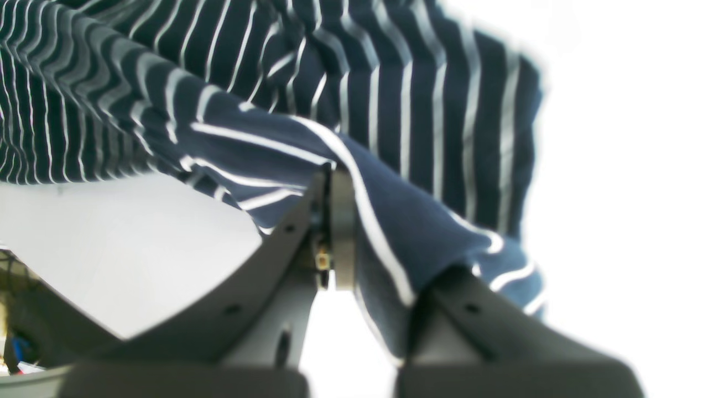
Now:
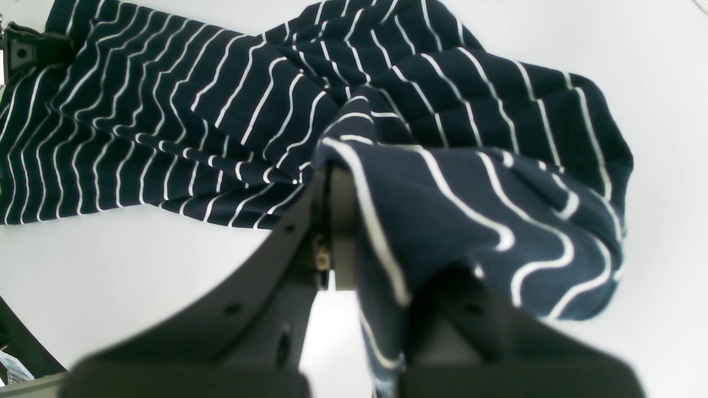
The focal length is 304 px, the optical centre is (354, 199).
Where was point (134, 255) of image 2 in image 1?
[191, 205]
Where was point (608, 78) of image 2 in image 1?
out of view
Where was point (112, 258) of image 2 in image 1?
[168, 212]
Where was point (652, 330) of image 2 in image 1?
out of view
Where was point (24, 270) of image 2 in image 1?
[78, 238]
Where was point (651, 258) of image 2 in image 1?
out of view
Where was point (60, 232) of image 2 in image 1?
[112, 196]
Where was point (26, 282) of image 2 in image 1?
[80, 251]
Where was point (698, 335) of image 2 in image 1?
out of view
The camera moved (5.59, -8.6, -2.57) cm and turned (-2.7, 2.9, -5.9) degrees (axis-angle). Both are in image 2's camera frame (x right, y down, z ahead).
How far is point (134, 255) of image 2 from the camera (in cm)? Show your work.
Same point in image 1: (191, 205)
Lens distortion: small
Corrected for the turn = (191, 205) rotated by (2.7, -2.9, 5.9) degrees = (171, 173)
Parallax in y = 173 - 255 = -82 px
Pixels from centre = 173 - 199 = -26 px
Depth = (focal length * move down - pixels from centre * move ahead) / parallax = (304 * (-8.6) - (-26) * (-2.57)) / (-82) = (-2614.4 - 66.82) / (-82) = -2681.22 / (-82) = 32.7 cm
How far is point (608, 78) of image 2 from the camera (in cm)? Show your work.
Same point in image 1: out of view, so can't triangulate
Estimated depth: about 28.5 cm
